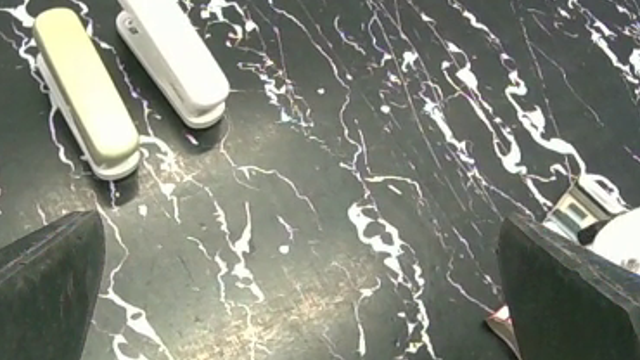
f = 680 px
lateral delta fingertips to the white stapler at (154,28)
Use inches. Answer: left by 3.8 inches
How far does the hand need to go straight ahead to be even with the white stapler at (154,28) (inches)? Answer: 9.9 inches
